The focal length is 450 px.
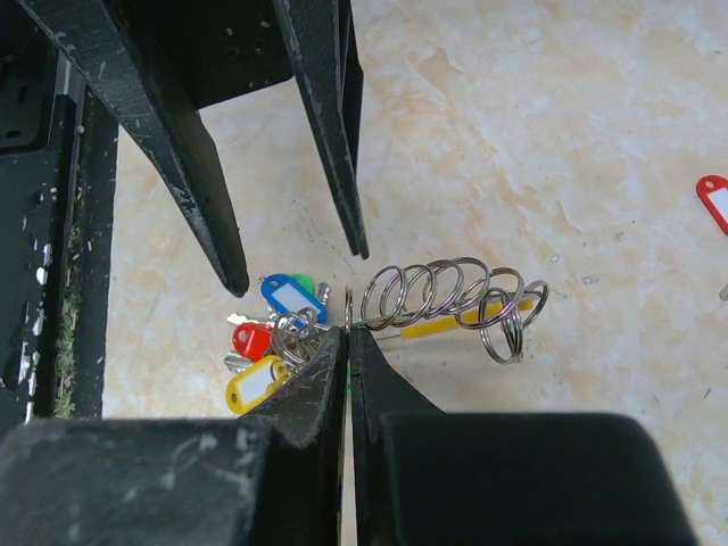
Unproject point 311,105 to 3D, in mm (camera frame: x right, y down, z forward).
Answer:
(-14, -45, 116)

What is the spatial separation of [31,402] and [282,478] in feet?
1.01

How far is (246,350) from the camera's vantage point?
0.874ft

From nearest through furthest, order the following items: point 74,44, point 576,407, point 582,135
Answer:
point 74,44
point 576,407
point 582,135

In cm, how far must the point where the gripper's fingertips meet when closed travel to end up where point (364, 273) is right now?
14.0

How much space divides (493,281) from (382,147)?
0.398 feet

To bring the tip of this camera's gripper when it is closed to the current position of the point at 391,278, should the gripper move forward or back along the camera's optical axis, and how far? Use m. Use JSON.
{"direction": "forward", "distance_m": 0.127}

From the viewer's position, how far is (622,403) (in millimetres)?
259

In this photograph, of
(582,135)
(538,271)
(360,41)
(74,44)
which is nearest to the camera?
(74,44)

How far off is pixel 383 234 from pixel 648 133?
0.20m

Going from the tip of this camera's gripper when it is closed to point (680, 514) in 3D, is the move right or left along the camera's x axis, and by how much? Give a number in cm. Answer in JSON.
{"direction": "right", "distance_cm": 2.6}

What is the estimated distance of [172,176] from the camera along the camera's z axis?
4.59 inches

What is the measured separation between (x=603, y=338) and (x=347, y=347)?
0.21 metres

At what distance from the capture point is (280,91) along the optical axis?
13.11 inches

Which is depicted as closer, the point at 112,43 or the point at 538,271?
the point at 112,43

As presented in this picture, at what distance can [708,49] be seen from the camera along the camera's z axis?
13.09 inches

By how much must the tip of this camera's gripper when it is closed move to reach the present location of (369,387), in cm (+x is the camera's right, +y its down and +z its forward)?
(0.5, 0.3, -5.7)

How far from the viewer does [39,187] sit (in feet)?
1.02

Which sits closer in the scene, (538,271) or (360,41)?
(538,271)

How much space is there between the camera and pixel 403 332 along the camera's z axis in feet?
0.90

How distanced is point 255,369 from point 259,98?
0.20 m

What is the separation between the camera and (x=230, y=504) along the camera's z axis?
30 millimetres

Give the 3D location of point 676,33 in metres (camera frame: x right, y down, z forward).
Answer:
(0.240, -0.187, 0.338)

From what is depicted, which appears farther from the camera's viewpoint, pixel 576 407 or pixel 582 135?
pixel 582 135

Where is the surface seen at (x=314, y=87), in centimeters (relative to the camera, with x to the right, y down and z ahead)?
(-1.3, -4.9, 11.4)

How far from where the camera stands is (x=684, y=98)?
0.32 metres

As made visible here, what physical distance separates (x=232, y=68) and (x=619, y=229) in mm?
258
